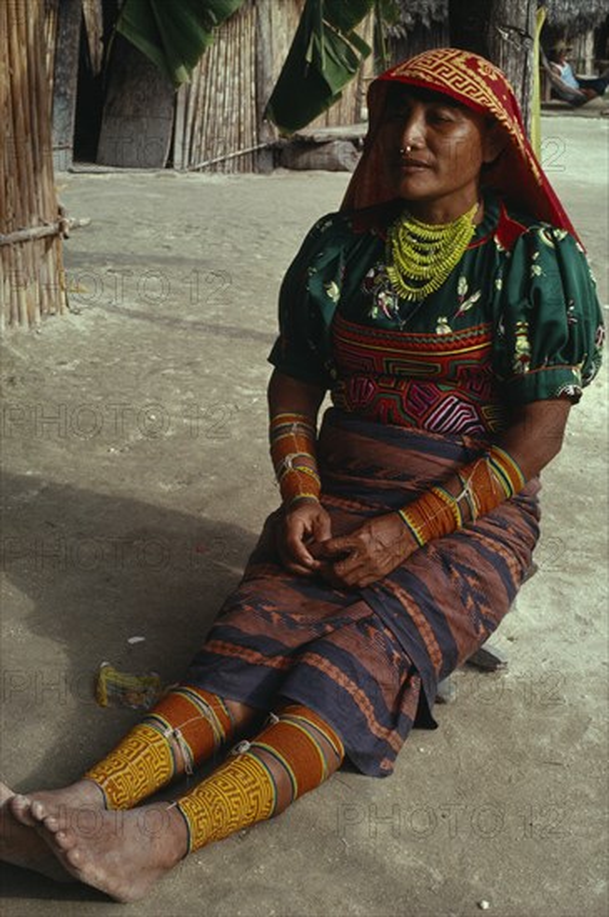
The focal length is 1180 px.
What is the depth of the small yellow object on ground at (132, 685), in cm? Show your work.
Edge pixels: (94, 681), (160, 696)
Actual span ≈ 16.6 cm
Span in pixels = √((160 - 94)² + (696 - 681)²) = 68 px
Depth = focal length × actual span / span in pixels = 1180 × 16.6 / 68 = 288.1 cm
